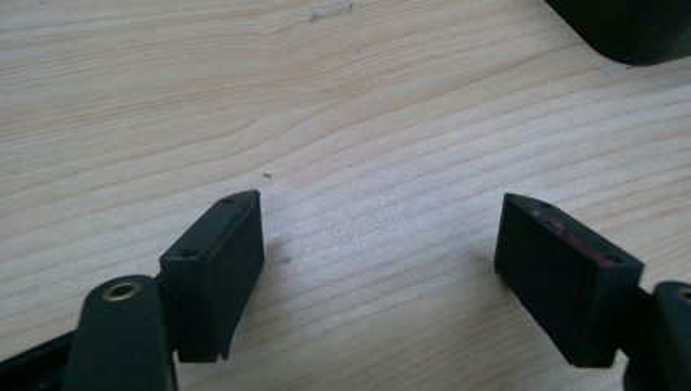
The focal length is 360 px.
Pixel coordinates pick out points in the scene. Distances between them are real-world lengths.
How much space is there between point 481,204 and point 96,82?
0.509 feet

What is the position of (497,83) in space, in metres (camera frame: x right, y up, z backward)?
(0.062, 0.046, -0.144)

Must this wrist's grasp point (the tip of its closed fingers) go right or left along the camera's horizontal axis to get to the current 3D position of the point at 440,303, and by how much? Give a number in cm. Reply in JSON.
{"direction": "right", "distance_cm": 1.8}

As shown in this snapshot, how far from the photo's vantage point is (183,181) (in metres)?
0.121

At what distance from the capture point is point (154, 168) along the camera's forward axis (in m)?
0.123

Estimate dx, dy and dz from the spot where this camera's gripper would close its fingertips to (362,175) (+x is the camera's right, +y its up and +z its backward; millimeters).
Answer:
(-4, 15, -9)

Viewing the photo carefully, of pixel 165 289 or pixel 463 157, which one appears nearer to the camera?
pixel 165 289

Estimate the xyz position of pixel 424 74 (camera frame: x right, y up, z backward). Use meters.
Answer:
(0.033, 0.050, -0.146)

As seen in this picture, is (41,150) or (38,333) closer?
(38,333)

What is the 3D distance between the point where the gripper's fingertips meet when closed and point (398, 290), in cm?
2.3

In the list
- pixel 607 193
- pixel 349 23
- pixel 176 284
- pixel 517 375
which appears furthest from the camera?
pixel 349 23

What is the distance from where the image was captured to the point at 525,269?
0.082 m

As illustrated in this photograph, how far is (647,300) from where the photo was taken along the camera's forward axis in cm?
6.1

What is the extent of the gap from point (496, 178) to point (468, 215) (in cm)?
1.9

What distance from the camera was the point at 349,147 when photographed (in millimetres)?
128

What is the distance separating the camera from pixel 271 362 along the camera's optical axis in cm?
9.5

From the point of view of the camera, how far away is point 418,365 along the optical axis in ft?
0.313

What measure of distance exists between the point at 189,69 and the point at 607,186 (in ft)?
0.540

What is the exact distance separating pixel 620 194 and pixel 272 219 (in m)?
0.118

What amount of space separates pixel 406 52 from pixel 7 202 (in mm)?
156

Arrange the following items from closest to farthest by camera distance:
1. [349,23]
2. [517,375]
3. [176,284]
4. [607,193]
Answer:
[176,284] → [517,375] → [607,193] → [349,23]

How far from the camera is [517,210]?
83 mm

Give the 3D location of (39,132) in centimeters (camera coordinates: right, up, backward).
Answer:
(-11.3, 2.3, -12.9)

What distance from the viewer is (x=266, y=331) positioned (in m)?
0.099

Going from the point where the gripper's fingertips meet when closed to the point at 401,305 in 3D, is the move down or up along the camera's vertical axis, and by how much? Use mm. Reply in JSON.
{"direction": "down", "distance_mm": 24}
